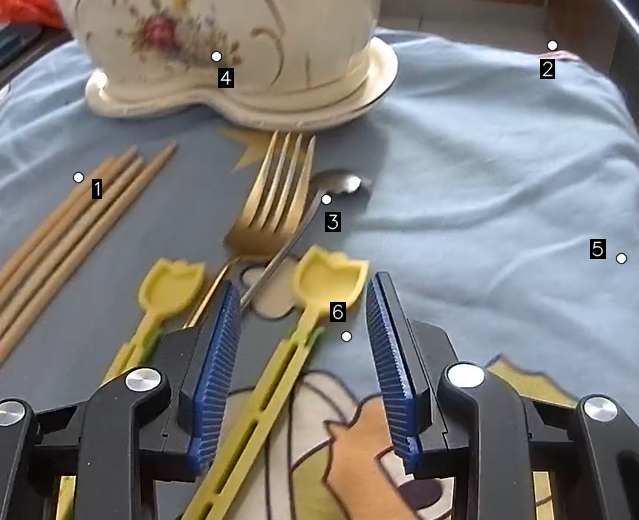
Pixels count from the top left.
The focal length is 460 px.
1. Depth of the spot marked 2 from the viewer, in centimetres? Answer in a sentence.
From where the picture was taken, the spot marked 2 is about 116.9 cm away.
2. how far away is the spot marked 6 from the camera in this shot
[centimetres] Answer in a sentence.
Seen from the camera, the spot marked 6 lies at a depth of 15.4 cm.
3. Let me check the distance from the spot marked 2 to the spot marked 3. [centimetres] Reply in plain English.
Straight-line distance, the spot marked 2 to the spot marked 3: 135.6 cm.
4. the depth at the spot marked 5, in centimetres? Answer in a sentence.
In this image, the depth of the spot marked 5 is roughly 15.5 cm.
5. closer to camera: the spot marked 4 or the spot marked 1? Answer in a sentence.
When the spot marked 4 and the spot marked 1 are compared by distance to the camera, the closer is the spot marked 4.
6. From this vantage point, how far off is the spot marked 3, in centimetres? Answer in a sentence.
The camera's distance to the spot marked 3 comes out to 19.4 cm.
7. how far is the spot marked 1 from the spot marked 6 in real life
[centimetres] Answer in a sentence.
The vector from the spot marked 6 to the spot marked 1 has a length of 16.2 cm.
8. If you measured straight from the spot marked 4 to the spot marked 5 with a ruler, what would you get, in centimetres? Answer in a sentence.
The distance separating the spot marked 4 and the spot marked 5 is roughly 19.2 cm.
